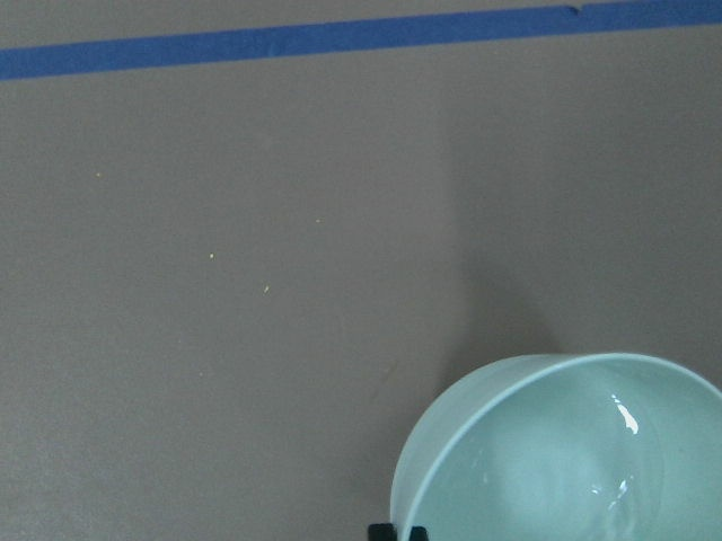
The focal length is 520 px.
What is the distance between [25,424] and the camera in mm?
200

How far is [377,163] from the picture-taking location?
19.3cm

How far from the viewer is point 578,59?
0.629ft

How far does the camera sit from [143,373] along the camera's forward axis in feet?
0.654

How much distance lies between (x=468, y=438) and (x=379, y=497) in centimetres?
4.7

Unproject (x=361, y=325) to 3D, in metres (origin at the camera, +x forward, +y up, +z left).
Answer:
(0.202, -0.020, 0.000)

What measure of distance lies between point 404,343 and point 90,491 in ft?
0.449

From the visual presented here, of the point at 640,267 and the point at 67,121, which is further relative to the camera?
the point at 640,267

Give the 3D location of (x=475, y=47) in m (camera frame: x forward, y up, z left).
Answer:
(0.189, 0.081, -0.041)

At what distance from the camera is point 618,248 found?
0.668ft

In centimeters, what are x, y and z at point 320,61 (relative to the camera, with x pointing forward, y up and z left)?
(18.6, 7.5, 1.4)

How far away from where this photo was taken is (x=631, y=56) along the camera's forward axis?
0.633ft

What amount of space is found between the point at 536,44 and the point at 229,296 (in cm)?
14.6

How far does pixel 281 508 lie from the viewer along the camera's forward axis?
0.212 m

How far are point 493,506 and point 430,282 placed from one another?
8.9cm

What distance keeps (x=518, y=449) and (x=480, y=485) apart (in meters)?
0.020

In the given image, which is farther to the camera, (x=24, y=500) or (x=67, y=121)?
(x=24, y=500)

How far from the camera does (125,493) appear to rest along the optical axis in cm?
20.7

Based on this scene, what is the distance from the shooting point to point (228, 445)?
206mm

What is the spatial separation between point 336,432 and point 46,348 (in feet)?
0.375
